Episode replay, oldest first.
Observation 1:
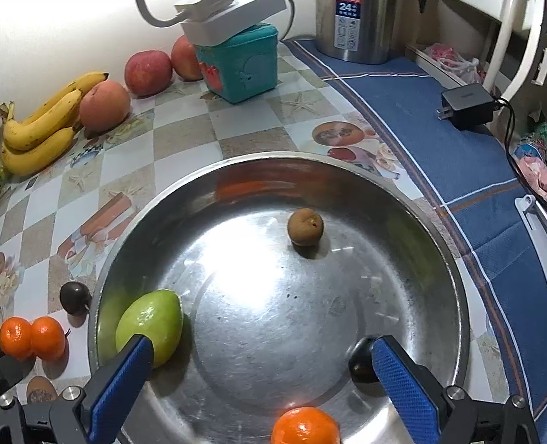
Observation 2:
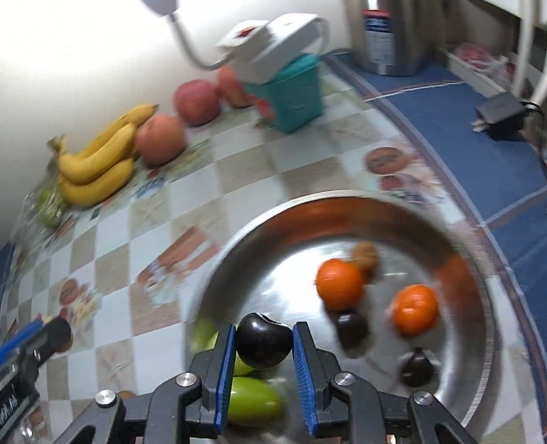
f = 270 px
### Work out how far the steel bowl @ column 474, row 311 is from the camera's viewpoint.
It's 14.3 cm away.

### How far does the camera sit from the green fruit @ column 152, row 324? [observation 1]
12.9 cm, roughly.

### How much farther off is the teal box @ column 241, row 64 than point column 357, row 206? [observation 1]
It's 6.4 cm farther away.

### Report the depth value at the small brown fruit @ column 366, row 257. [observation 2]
Roughly 18.9 cm.

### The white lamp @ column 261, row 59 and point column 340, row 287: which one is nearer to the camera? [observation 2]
Going with point column 340, row 287.

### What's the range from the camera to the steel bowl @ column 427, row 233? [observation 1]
That's 14.9 cm.

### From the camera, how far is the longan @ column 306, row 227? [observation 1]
Its depth is about 16.7 cm.

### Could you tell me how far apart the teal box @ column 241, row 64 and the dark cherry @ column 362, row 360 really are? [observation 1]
It comes to 28.3 cm.

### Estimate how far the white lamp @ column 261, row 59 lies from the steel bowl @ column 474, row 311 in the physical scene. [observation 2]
Roughly 27.9 cm.

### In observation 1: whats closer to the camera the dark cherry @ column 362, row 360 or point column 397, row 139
The dark cherry @ column 362, row 360, by the look of it.

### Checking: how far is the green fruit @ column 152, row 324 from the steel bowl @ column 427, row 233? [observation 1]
Somewhere around 17.5 cm.

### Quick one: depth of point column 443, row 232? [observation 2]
Point column 443, row 232 sits about 17.2 cm away.

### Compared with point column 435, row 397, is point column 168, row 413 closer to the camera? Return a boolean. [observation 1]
false

